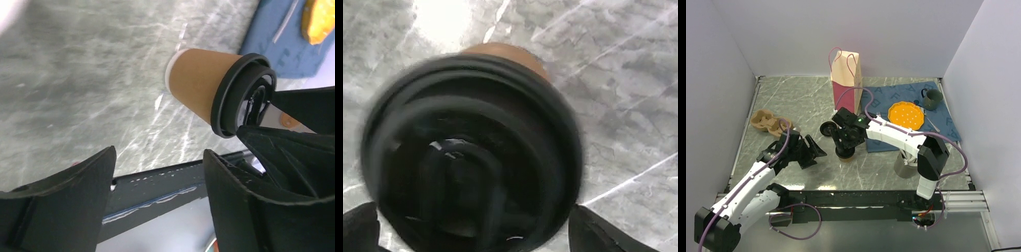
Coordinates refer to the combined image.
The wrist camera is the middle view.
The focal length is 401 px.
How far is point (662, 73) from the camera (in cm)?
21.5
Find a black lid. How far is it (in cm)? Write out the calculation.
Location: (471, 171)
Edges: (369, 195), (575, 120)
Apparent size = sqrt((575 - 369)^2 + (195 - 120)^2) = 219 px
True size ≈ 8.1 cm
Distance from the camera = focal length * true size / apparent size = 401 * 8.1 / 219 = 14.8 cm
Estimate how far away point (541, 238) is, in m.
0.148
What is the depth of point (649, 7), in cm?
20.1
